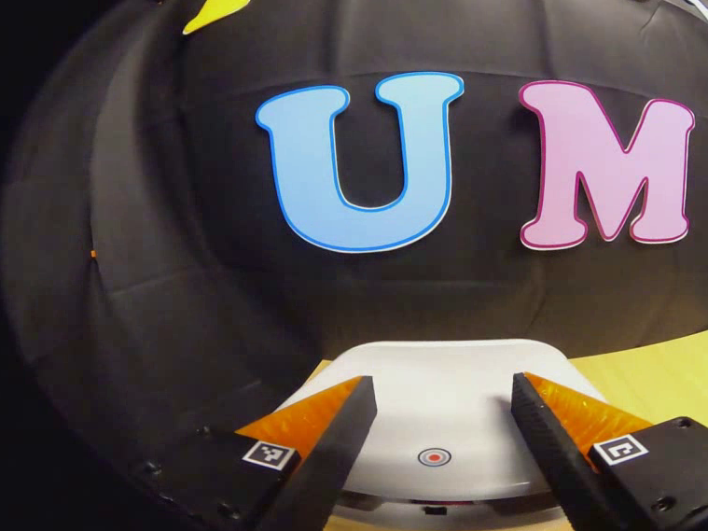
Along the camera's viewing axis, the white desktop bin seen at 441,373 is 210 mm out.
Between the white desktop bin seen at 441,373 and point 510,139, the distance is 374 mm.
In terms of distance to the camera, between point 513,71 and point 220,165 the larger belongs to point 220,165.
